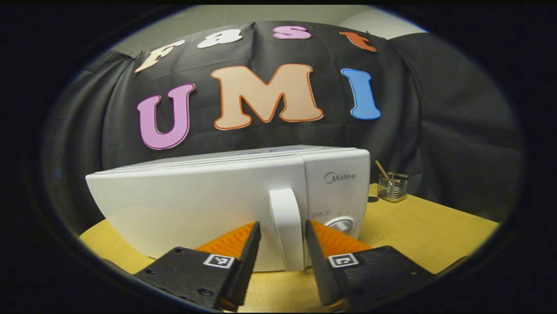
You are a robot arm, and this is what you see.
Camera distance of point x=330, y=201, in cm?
16.3 centimetres.

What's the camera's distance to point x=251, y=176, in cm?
14.6 centimetres.

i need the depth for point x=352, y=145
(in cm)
57.3 centimetres.

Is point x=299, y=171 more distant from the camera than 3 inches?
Yes.

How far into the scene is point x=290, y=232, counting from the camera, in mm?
127 millimetres.

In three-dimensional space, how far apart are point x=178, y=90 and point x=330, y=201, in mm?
623 millimetres.

